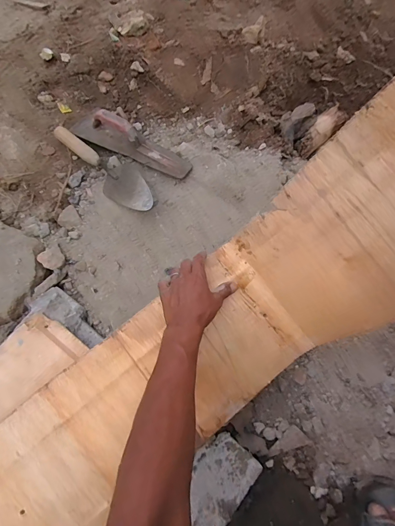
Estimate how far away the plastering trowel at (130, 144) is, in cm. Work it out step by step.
Edges: (78, 121), (191, 169)
True size ~ 28.2 cm
Size in the image = sqrt((191 - 78)**2 + (169 - 121)**2) = 123 px
Focal length ~ 320 px
Depth = focal length * true size / size in the image = 320 * 28.2 / 123 = 73.4 cm
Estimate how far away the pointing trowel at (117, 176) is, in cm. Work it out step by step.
Edges: (55, 136), (153, 198)
True size ~ 26.0 cm
Size in the image = sqrt((153 - 55)**2 + (198 - 136)**2) = 116 px
Depth = focal length * true size / size in the image = 320 * 26.0 / 116 = 71.7 cm
